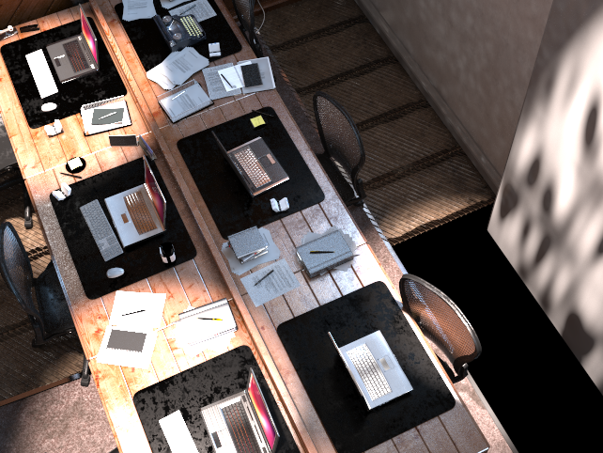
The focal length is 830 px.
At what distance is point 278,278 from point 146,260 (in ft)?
2.61

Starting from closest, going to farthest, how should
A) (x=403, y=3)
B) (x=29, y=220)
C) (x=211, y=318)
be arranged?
(x=211, y=318), (x=29, y=220), (x=403, y=3)

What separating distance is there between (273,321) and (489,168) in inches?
86.8

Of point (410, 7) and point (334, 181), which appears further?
point (410, 7)

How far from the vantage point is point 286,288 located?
480 cm

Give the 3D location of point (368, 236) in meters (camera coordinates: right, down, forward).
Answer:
(0.47, 0.07, 5.84)

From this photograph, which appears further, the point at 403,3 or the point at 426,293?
the point at 403,3

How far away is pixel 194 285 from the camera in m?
4.84

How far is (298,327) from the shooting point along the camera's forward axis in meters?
4.66

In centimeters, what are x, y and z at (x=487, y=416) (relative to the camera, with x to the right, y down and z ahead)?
(114, 117, 511)

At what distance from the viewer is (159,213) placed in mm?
5017

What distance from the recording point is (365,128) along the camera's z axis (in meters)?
6.37

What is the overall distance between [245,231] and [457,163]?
2.01 meters

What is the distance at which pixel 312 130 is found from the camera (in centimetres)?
636

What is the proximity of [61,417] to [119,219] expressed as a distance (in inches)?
51.5

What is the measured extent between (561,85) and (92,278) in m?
2.81

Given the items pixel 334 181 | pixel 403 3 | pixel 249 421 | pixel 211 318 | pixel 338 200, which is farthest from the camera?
pixel 403 3

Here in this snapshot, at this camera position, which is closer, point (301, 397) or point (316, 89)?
point (301, 397)

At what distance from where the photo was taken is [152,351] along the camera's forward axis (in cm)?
462

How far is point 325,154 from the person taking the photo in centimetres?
571

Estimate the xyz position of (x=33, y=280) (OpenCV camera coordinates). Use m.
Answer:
(-1.66, 0.34, 5.17)

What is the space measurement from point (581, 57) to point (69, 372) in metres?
3.60

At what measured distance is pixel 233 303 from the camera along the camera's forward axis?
4.77 m
